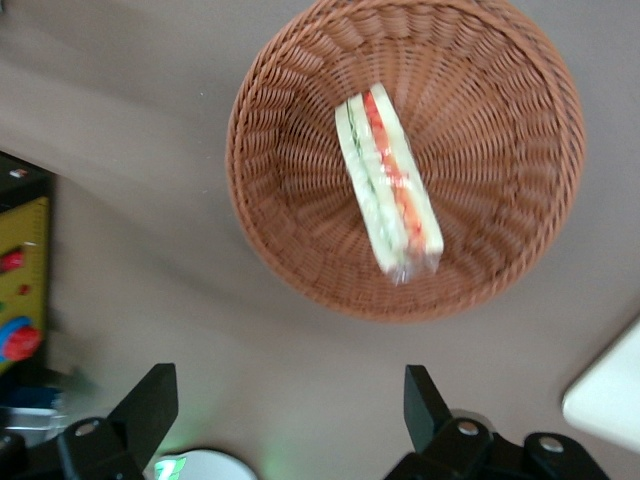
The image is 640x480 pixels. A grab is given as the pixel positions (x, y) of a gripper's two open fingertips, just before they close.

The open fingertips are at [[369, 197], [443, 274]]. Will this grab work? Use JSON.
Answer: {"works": false, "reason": "slips"}

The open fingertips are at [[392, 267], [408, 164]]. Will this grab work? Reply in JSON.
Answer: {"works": false, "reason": "slips"}

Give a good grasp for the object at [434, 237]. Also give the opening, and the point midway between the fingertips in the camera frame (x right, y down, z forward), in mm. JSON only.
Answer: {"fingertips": [[348, 235], [455, 201]], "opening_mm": 84, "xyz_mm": [58, -20, 294]}

